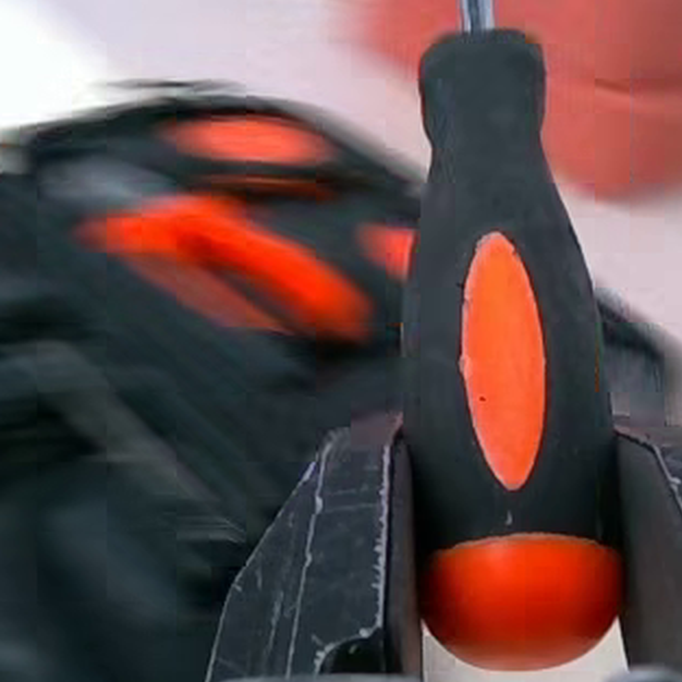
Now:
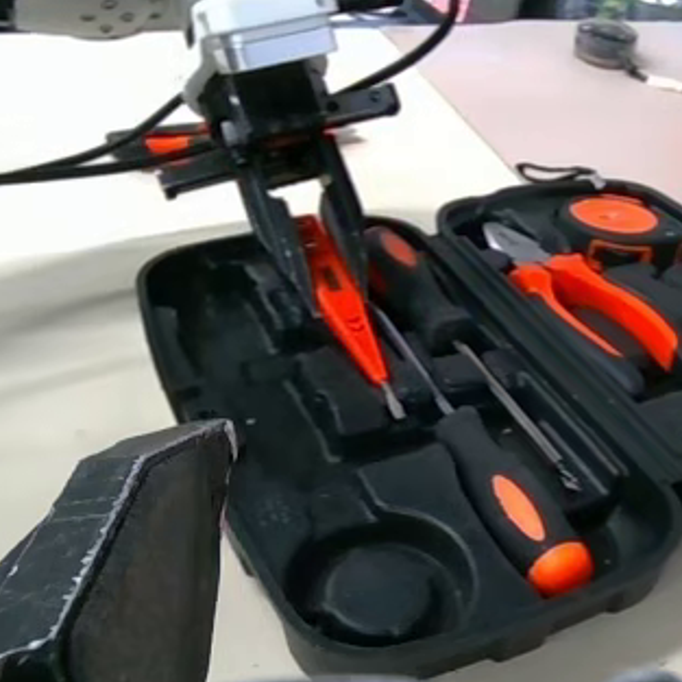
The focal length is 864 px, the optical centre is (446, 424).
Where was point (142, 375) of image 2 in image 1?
out of view
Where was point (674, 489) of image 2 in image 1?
hidden
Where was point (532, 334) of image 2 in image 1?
[145, 309]
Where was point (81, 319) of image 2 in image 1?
out of view
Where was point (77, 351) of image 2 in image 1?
out of view
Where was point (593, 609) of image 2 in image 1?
out of view
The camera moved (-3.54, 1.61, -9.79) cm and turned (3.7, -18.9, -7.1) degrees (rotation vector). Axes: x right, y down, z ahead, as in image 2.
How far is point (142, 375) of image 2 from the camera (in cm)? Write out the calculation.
Same point in image 1: out of view, so can't triangulate
Depth ≈ 37.3 cm
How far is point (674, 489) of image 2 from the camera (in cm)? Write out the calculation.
Same point in image 1: hidden, so can't triangulate
Depth ≈ 31.4 cm
